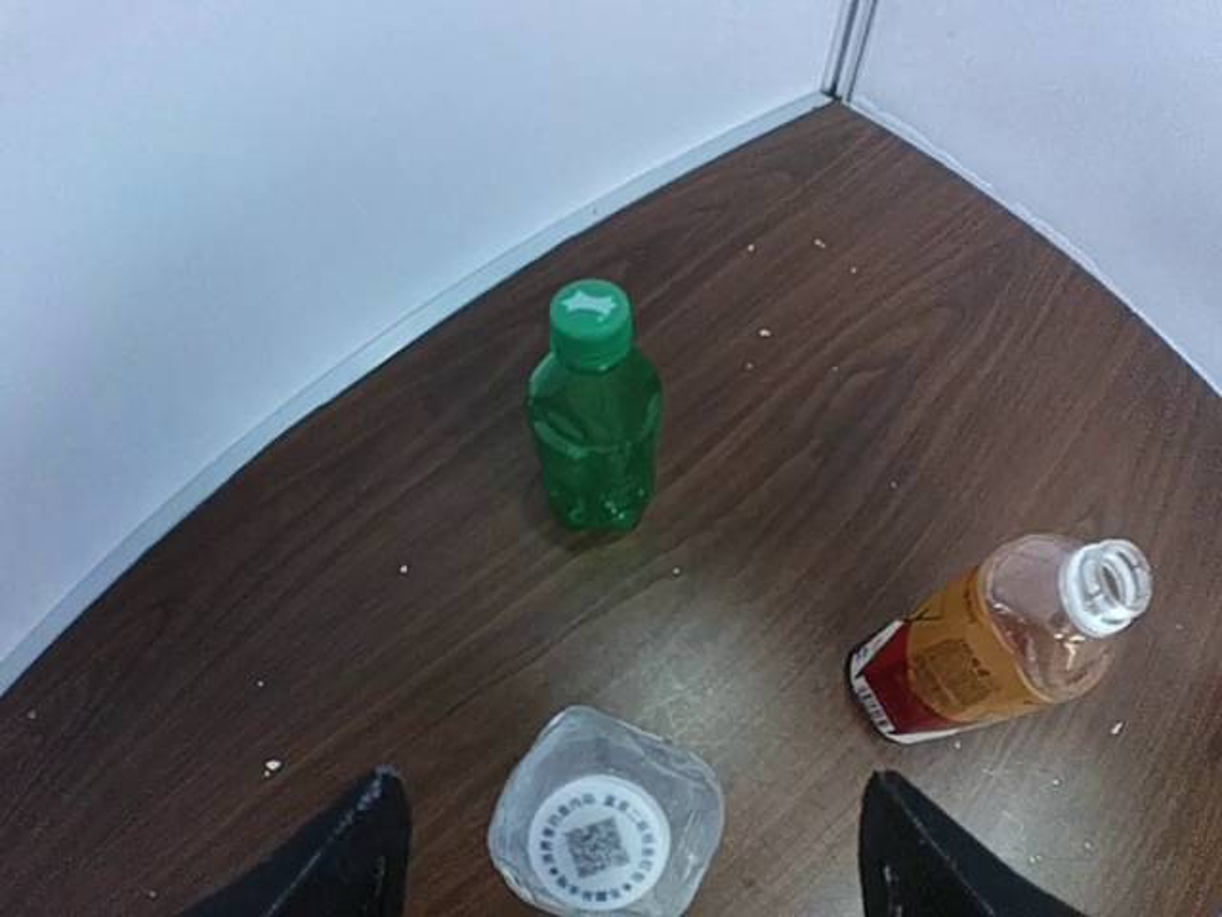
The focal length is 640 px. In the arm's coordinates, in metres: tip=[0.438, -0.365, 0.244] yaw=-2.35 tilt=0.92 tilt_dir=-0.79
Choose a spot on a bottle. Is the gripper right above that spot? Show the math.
Bottle: at (1016, 640)
Spot straight below the gripper: (631, 808)
Error right in the image ≈ 0.138 m
Error up in the image ≈ 0.045 m
Image right, in the arm's axes = (cos(yaw), sin(yaw)) = (cos(-2.35), sin(-2.35)) = (-0.703, -0.711)
Image up, in the arm's axes = (-sin(yaw), cos(yaw)) = (0.711, -0.703)
Move = error right × image right + error up × image up = 0.138 × (-0.703, -0.711) + 0.045 × (0.711, -0.703) = (-0.065, -0.130) m
Target = tip + move = (0.438, -0.365) + (-0.065, -0.130) = (0.373, -0.495) m
Distance to move = √((-0.065)² + (-0.130)²) = 0.145 m
Lined up (within 0.02 m)? 0.145 ≥ 0.02, so no
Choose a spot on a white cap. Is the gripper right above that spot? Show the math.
White cap: at (1104, 577)
Spot straight below the gripper: (631, 808)
Error right in the image ≈ 0.154 m
Error up in the image ≈ 0.055 m
Image right, in the arm's axes = (cos(yaw), sin(yaw)) = (cos(-2.35), sin(-2.35)) = (-0.703, -0.711)
Image up, in the arm's axes = (-sin(yaw), cos(yaw)) = (0.711, -0.703)
Move = error right × image right + error up × image up = 0.154 × (-0.703, -0.711) + 0.055 × (0.711, -0.703) = (-0.069, -0.148) m
Target = tip + move = (0.438, -0.365) + (-0.069, -0.148) = (0.369, -0.513) m
Distance to move = √((-0.069)² + (-0.148)²) = 0.163 m
Lined up (within 0.02 m)? 0.163 ≥ 0.02, so no
